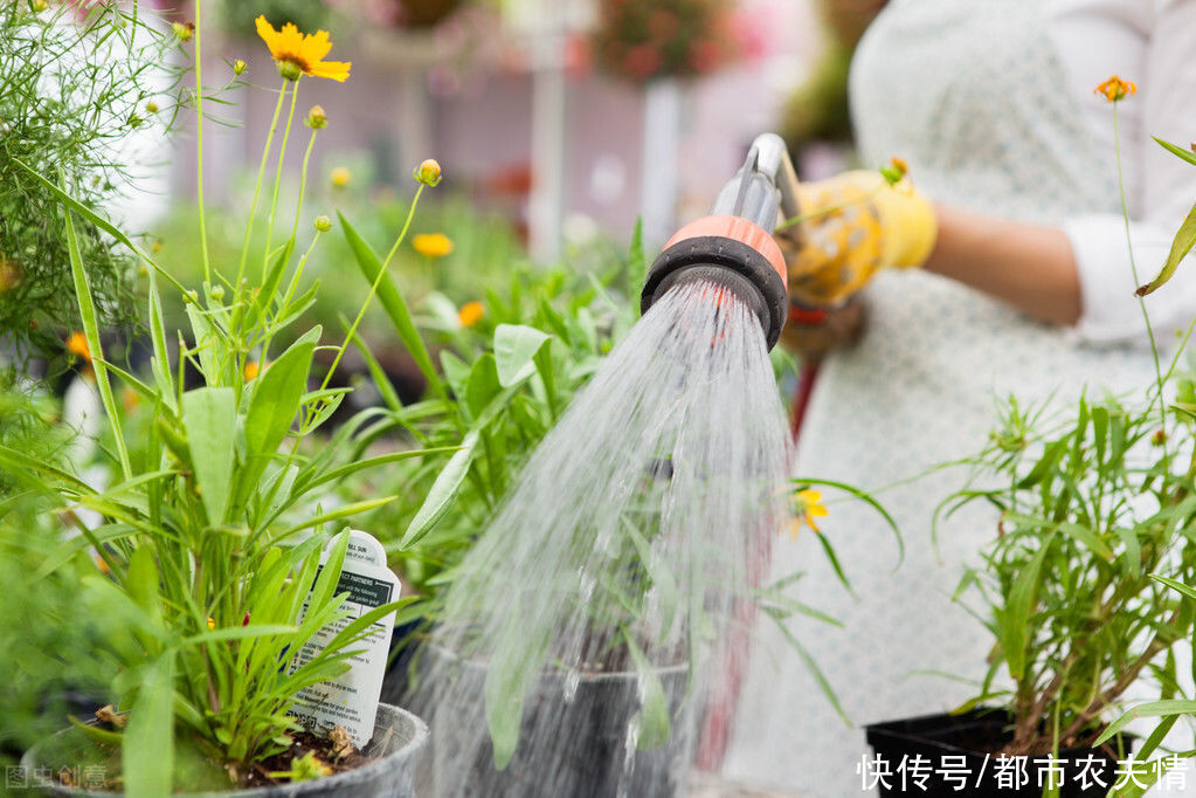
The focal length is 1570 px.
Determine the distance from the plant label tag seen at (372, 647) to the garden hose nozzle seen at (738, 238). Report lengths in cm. 24.2 cm.
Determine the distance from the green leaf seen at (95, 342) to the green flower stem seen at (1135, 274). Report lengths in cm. 46.9 cm.
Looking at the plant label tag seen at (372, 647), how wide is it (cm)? 3.6 cm.
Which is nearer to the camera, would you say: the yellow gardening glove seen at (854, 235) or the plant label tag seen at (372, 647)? The plant label tag.
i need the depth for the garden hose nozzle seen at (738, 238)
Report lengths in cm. 68.7 cm.
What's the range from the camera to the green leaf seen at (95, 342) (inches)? 26.7 in.
